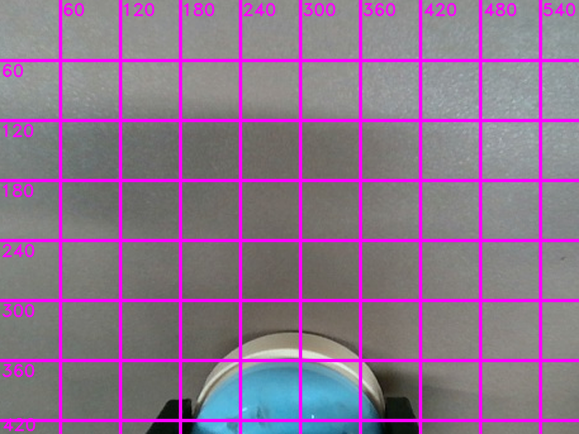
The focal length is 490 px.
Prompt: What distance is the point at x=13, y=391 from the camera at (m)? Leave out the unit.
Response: 0.172

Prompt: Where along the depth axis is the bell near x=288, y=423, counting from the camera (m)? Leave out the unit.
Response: 0.122

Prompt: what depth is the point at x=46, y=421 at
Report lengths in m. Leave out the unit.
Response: 0.172

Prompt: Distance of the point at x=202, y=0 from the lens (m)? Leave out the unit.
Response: 0.143

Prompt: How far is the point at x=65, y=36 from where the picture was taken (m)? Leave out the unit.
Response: 0.150

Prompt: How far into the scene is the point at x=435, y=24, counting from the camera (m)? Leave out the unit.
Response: 0.136

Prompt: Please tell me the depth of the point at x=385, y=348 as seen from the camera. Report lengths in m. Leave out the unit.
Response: 0.153

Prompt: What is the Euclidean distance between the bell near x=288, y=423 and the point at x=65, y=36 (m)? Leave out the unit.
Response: 0.127

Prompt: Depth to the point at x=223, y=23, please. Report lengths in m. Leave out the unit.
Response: 0.144

